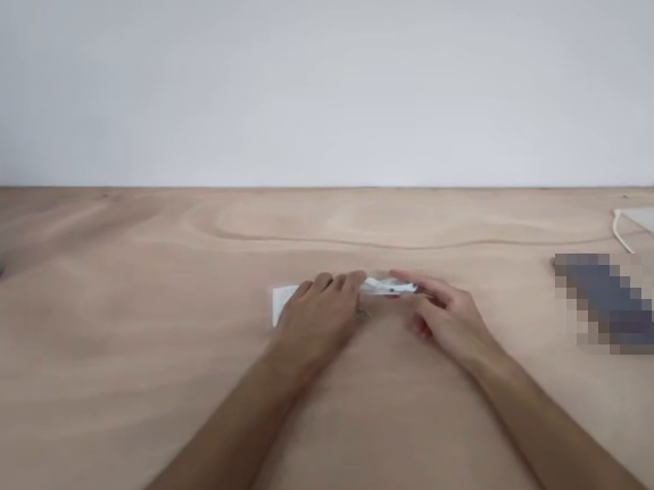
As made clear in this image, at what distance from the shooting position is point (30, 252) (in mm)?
582

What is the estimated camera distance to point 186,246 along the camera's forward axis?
22.61 inches

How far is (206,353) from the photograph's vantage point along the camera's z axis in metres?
0.423

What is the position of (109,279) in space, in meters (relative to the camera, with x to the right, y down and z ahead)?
(-0.264, 0.048, 0.523)

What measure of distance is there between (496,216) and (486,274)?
174 mm

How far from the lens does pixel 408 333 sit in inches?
16.84

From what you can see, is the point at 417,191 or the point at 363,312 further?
the point at 417,191

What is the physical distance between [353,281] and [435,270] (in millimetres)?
152

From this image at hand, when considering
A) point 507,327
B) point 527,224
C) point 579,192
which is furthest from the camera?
point 579,192

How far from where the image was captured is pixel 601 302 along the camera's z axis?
0.418m

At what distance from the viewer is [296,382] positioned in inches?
14.58

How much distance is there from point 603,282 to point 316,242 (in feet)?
1.313

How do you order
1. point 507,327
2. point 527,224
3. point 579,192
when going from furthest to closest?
point 579,192 > point 527,224 > point 507,327

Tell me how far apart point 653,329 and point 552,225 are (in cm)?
24.3

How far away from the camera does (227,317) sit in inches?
17.94

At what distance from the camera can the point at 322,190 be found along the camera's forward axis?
68.6 cm

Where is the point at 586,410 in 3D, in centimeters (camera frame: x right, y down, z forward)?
(24.2, 20.0, 34.9)

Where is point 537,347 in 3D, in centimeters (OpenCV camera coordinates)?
(23.3, 14.7, 40.4)

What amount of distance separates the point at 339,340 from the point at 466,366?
0.410ft

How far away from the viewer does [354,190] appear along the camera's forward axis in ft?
2.230

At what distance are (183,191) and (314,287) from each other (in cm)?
42.6

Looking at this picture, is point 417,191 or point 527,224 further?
point 417,191
